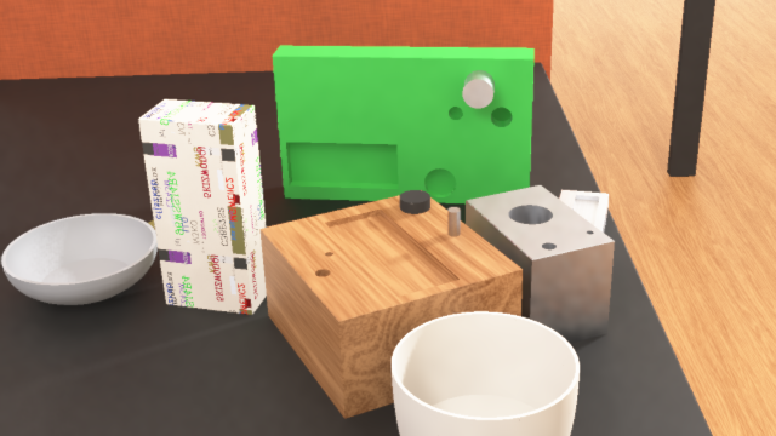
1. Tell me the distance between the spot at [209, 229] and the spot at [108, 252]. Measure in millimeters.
131 millimeters.
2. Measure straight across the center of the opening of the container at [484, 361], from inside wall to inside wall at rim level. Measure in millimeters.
92 millimeters.
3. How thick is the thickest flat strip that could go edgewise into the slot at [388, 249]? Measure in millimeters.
39 millimeters.
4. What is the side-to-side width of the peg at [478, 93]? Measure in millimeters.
23 millimeters.
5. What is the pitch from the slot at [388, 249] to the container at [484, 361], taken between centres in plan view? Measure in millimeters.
115 millimeters.
